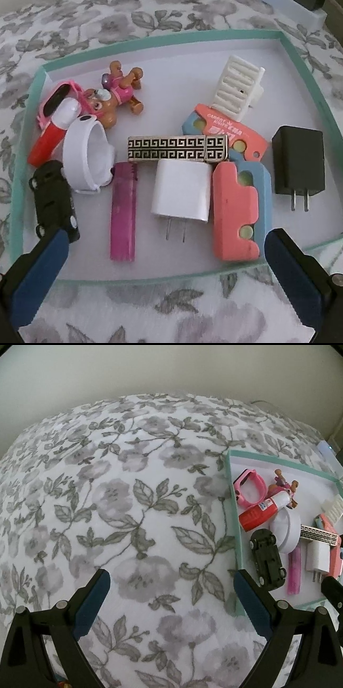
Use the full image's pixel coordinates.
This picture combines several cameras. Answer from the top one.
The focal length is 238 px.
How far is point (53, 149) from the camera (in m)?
0.20
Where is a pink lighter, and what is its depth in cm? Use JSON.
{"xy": [123, 215], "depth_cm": 18.2}
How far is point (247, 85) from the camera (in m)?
0.18
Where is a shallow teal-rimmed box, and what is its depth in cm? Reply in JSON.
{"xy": [37, 84], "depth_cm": 23.5}
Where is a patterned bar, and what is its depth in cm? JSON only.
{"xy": [177, 147], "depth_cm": 18.0}
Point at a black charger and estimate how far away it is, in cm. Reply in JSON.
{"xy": [299, 163], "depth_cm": 16.4}
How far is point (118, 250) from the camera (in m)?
0.17
